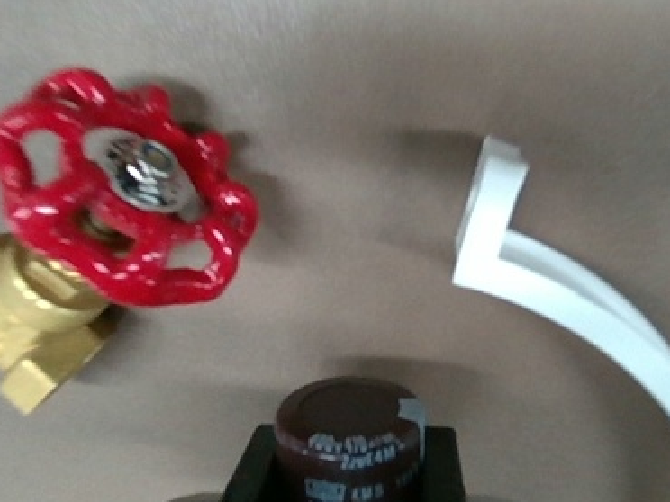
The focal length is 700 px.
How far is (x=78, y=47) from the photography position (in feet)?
0.515

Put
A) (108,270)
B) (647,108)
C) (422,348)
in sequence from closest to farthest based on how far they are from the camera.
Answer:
(108,270), (647,108), (422,348)

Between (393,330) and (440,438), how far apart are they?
27 millimetres

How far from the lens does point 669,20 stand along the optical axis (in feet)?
0.447

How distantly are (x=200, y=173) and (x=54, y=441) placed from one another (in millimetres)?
91

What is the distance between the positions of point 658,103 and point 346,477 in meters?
0.099

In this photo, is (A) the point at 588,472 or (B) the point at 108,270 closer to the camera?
(B) the point at 108,270

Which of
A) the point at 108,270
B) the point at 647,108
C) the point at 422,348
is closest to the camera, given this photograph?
the point at 108,270

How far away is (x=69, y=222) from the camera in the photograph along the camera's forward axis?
11.7 centimetres

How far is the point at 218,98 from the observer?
0.155m

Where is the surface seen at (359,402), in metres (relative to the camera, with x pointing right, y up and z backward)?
(0.005, -0.031, -0.144)

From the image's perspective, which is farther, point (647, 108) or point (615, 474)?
point (615, 474)

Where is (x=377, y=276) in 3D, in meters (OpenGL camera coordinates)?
(0.010, -0.006, -0.162)

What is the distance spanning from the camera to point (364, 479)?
129 mm

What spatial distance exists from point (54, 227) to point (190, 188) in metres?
0.030

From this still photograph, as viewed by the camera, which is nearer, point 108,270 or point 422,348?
point 108,270

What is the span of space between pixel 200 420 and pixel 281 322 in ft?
0.113

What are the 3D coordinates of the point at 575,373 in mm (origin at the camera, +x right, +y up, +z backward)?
(57, -29, -161)

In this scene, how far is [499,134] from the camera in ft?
0.486

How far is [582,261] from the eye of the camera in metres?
0.153

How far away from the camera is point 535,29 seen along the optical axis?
14.1 cm

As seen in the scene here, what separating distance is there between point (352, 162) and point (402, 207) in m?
0.015

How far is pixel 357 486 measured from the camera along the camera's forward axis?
12.9cm
